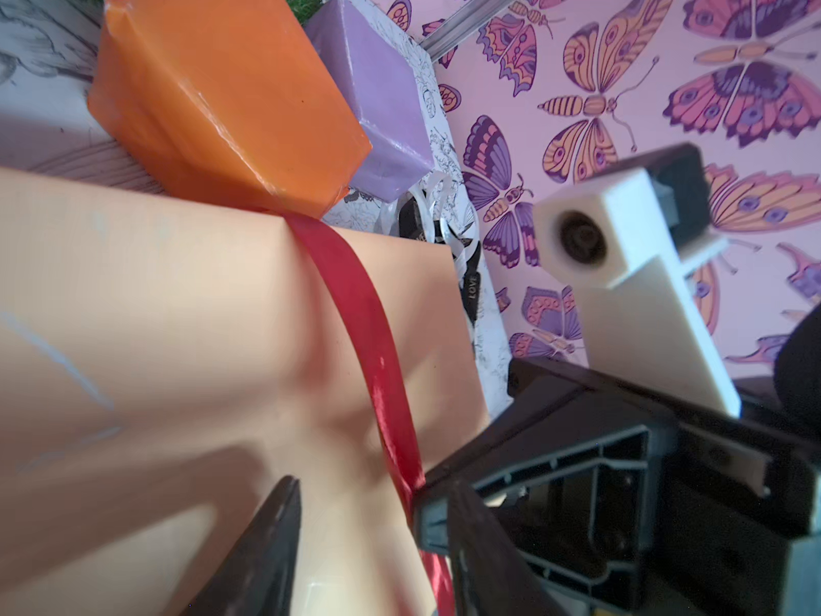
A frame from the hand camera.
Should the camera swing left or right to bring the orange box near (x=216, y=95) toward the centre of the view? Return JSON.

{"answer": "left"}

Imagine wiping the image blank with a sideways stroke beginning at the right border. Does the orange box near (x=216, y=95) vanish ahead of the centre point? Return JSON.

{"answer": "no"}

